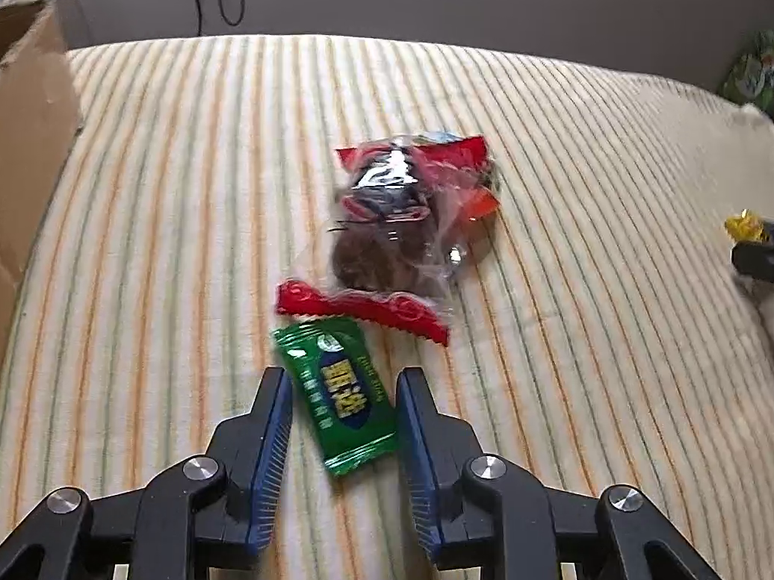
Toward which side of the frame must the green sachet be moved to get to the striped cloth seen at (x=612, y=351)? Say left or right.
Right.
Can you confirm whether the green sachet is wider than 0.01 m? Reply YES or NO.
YES.
